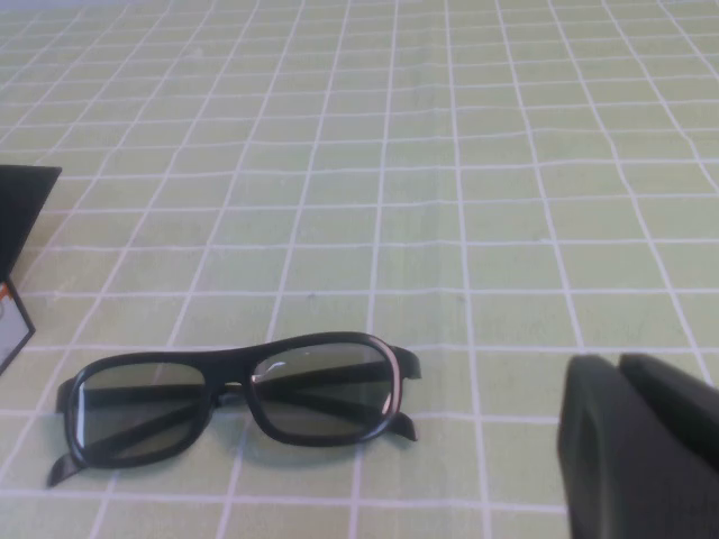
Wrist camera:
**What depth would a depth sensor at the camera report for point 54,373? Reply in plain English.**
Seen from the camera, point 54,373 lies at a depth of 32.0cm.

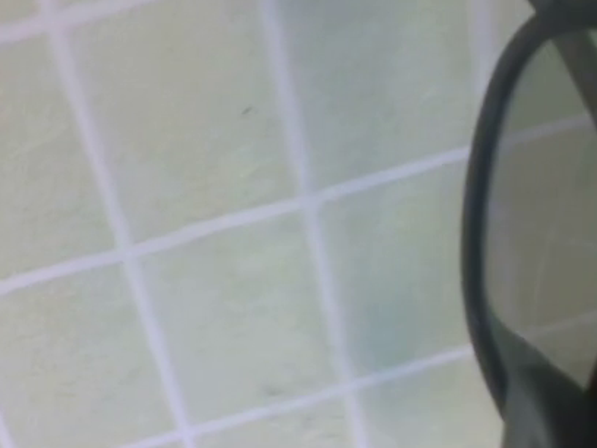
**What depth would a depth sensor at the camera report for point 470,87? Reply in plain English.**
Seen from the camera, point 470,87 lies at a depth of 17.8cm.

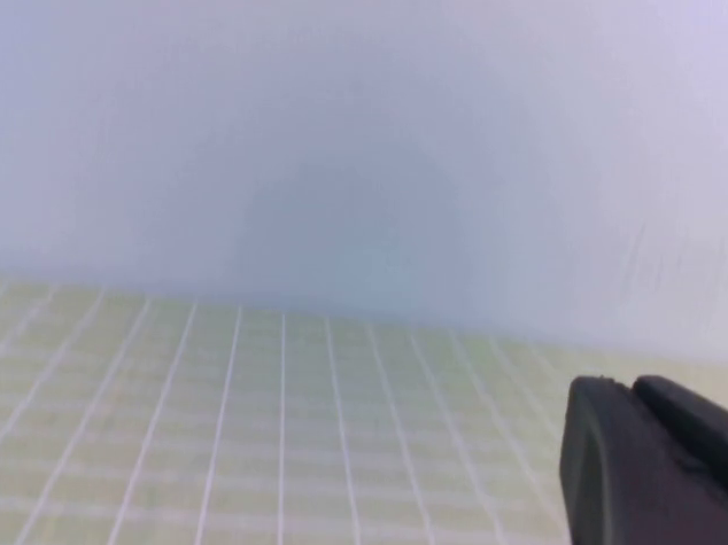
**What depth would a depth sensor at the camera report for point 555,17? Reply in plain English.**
Seen from the camera, point 555,17 lies at a depth of 66.5cm.

